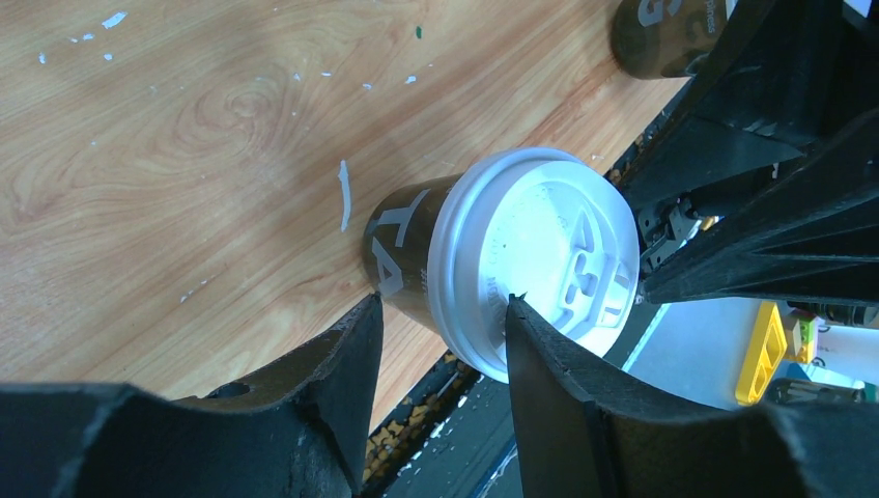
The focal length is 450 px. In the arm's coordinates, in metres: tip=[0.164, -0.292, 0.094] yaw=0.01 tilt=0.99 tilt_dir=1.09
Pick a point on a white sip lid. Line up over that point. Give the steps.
White sip lid: at (535, 232)
Where the gripper would land: (443, 305)
Offset right in the picture: about 0.028 m
Offset up in the picture: about 0.025 m
Picture right, in the arm's axes = (cos(yaw), sin(yaw)) = (cos(0.01), sin(0.01)) = (1.000, 0.010)
Picture up, in the arm's axes = (-sin(yaw), cos(yaw)) = (-0.010, 1.000)
Move = offset right * picture right + offset up * picture up = 0.028 * (1.000, 0.010) + 0.025 * (-0.010, 1.000) = (0.028, 0.025) m
New position = tip + move = (0.164, -0.292) + (0.028, 0.025) = (0.192, -0.267) m
Length of the move = sqrt(0.028^2 + 0.025^2) = 0.038 m
Already lined up (within 0.02 m)? 0.038 >= 0.02, so no
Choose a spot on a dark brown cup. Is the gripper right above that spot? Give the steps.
Dark brown cup: at (398, 233)
Where the gripper would land: (443, 305)
Offset right in the picture: about 0.007 m (measured in the arm's xy plane; from this camera angle, the point appears left of the landing spot)
Offset up in the picture: about 0.023 m
Picture right, in the arm's axes = (cos(yaw), sin(yaw)) = (cos(0.01), sin(0.01)) = (1.000, 0.010)
Picture up, in the arm's axes = (-sin(yaw), cos(yaw)) = (-0.010, 1.000)
Move = offset right * picture right + offset up * picture up = 0.007 * (1.000, 0.010) + 0.023 * (-0.010, 1.000) = (0.007, 0.023) m
New position = tip + move = (0.164, -0.292) + (0.007, 0.023) = (0.171, -0.269) m
Length of the move = sqrt(0.007^2 + 0.023^2) = 0.024 m
Lined up (within 0.02 m)? 0.024 >= 0.02, so no
